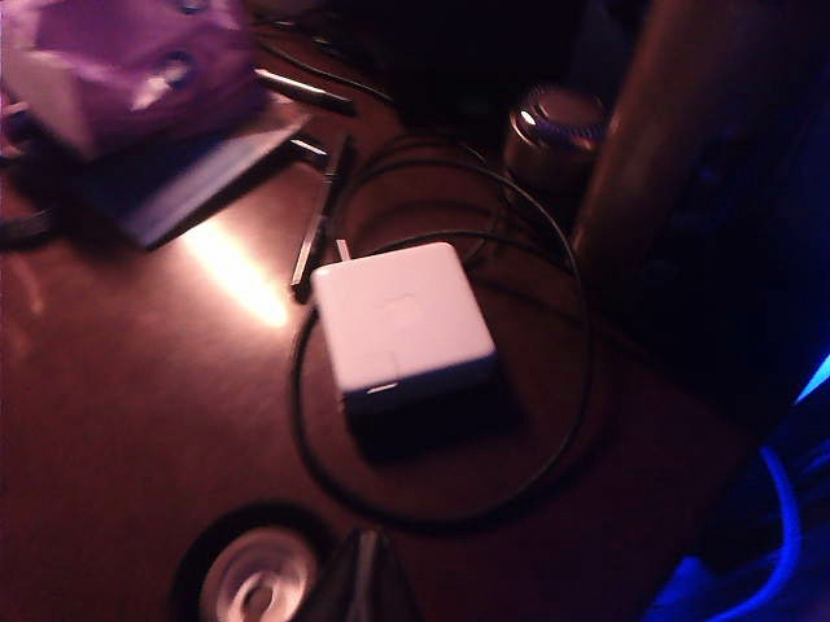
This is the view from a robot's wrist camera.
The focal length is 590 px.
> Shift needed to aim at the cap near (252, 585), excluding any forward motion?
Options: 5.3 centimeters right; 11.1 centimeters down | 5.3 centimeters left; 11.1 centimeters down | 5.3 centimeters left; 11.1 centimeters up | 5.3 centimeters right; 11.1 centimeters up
5.3 centimeters left; 11.1 centimeters down
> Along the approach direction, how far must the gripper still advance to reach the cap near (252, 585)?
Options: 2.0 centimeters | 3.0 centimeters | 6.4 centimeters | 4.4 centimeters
6.4 centimeters
